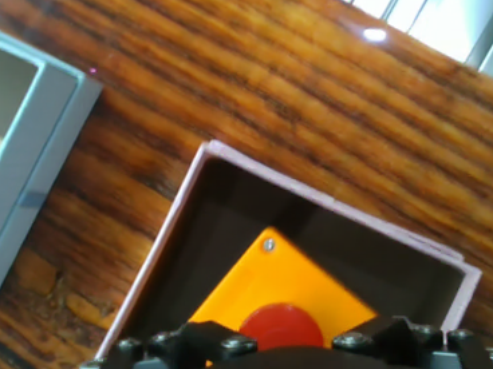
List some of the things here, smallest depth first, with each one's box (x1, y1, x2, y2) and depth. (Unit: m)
orange box with red button: [190, 227, 375, 349], 0.289 m
pink open box: [98, 140, 481, 357], 0.359 m

